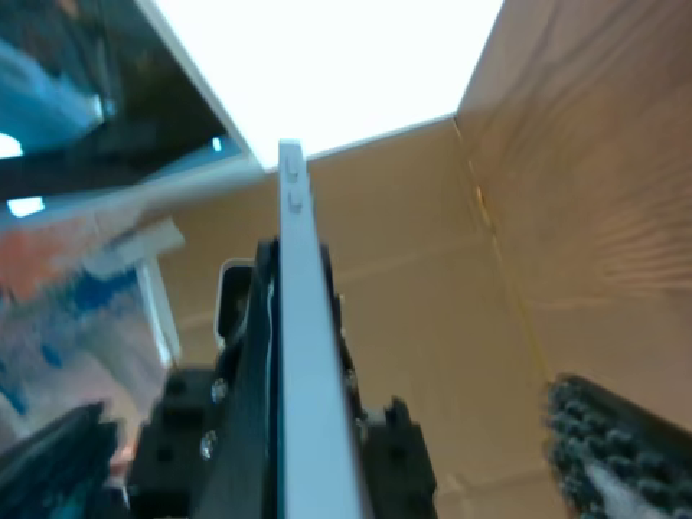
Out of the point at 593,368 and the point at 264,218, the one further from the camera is the point at 264,218.
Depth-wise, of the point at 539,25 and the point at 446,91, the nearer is the point at 539,25.
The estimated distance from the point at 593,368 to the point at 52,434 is 63.0 centimetres.
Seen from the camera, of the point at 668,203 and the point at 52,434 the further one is the point at 668,203.
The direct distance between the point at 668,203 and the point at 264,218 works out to 58.6 centimetres.
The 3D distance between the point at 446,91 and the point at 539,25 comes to 25.4 centimetres.
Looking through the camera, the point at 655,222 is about 40.1 centimetres away.
